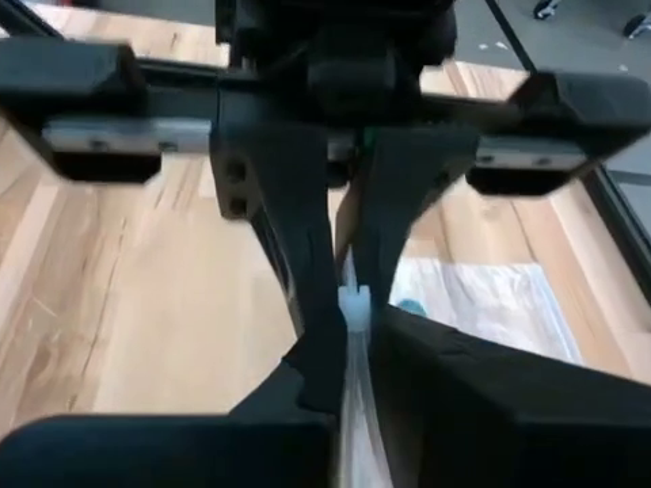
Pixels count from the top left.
**Question:** The spot at pixel [505, 468] and the spot at pixel [589, 255]: which one is nearer to the camera? Reply in plain English.
**Answer:** Looking at the spot at pixel [505, 468] and the spot at pixel [589, 255], the camera sits closer to the spot at pixel [505, 468].

**Question:** Which one's further back, the spot at pixel [349, 129] or the spot at pixel [406, 262]? Reply in plain English.
**Answer:** Between the spot at pixel [406, 262] and the spot at pixel [349, 129], the one that lies farther from the camera is the spot at pixel [406, 262].

**Question:** Between the spot at pixel [563, 132] and the spot at pixel [25, 412], which is at greater depth? Reply in plain English.
**Answer:** Comparing the spot at pixel [25, 412] and the spot at pixel [563, 132], the more distant object is the spot at pixel [25, 412].

